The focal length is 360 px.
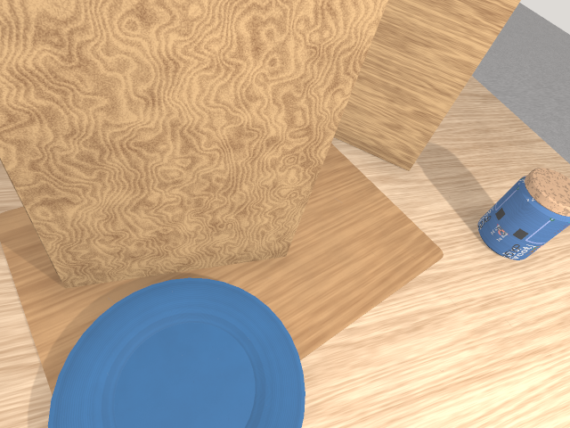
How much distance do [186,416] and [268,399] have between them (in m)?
0.073

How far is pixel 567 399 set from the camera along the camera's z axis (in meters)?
0.410

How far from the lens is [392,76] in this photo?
521 mm

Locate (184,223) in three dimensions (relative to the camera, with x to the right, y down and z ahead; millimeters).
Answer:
(-94, 9, 340)

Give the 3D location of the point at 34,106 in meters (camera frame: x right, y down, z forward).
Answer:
(-0.149, -0.064, 0.214)

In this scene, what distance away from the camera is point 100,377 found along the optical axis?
31.3cm

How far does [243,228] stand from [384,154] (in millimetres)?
336

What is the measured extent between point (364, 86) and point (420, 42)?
97 mm

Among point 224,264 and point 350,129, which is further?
point 350,129

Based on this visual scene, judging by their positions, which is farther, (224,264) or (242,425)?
(224,264)

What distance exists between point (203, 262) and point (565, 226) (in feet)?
1.513

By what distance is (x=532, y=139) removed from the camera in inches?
31.09

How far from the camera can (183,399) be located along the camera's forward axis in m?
0.321

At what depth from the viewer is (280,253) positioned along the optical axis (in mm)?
439

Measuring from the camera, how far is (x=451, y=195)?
1.971ft

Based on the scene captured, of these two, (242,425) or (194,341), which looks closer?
(242,425)

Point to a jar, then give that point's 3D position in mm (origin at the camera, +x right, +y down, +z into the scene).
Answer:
[527, 215], at (320, 2, 475)

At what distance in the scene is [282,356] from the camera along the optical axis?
1.169ft
